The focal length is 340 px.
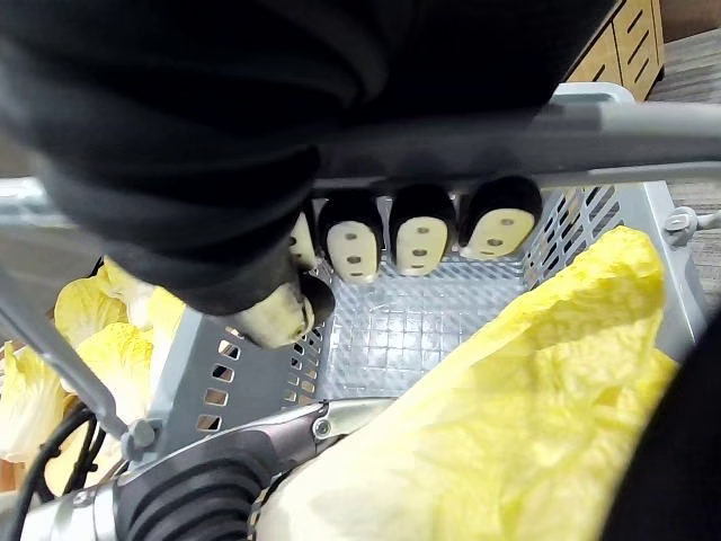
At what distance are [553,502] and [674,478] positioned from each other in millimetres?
43

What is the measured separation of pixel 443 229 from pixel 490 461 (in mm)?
97

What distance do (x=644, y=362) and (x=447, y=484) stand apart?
3.59 inches

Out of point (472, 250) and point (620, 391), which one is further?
point (620, 391)

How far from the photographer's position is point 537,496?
122 millimetres

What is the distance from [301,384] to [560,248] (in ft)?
0.925

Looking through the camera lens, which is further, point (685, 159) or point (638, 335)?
point (638, 335)

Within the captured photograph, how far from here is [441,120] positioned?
71mm

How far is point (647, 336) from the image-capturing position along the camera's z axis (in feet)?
0.449

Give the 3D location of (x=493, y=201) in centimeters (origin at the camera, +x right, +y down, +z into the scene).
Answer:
(3.2, -1.9, 7.7)

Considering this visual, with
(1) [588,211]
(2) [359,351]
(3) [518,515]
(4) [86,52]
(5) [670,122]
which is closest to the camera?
(4) [86,52]

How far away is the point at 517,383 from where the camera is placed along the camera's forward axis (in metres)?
0.136

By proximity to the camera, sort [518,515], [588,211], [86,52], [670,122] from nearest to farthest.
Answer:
1. [86,52]
2. [670,122]
3. [518,515]
4. [588,211]

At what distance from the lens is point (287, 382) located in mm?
328

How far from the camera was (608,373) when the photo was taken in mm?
133

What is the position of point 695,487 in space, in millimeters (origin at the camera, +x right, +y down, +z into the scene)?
(117, 70, 112)

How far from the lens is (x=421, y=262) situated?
9.1cm

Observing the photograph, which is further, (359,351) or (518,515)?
(359,351)

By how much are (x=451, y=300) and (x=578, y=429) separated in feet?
0.911

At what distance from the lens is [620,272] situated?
0.148 meters

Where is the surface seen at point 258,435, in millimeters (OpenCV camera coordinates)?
(-43, 70, 157)

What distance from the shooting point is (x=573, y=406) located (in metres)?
0.131
